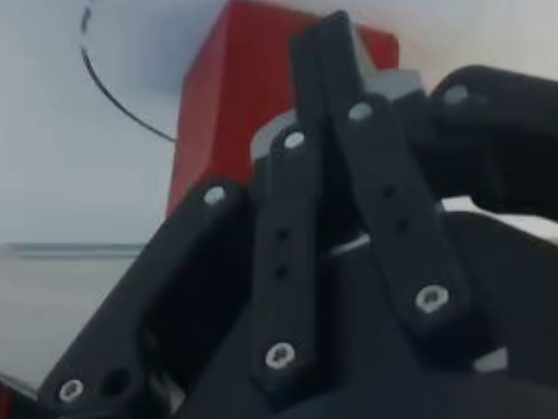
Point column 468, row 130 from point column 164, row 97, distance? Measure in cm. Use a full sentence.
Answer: distance from point column 468, row 130 to point column 164, row 97 is roughly 19 cm
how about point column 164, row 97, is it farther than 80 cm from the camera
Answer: no
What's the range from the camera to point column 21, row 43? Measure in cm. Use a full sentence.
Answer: Looking through the camera, point column 21, row 43 is about 33 cm away.
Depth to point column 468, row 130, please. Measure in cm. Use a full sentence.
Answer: The depth of point column 468, row 130 is 18 cm.
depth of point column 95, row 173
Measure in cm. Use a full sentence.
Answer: Relative to the camera, point column 95, row 173 sits at a depth of 42 cm.
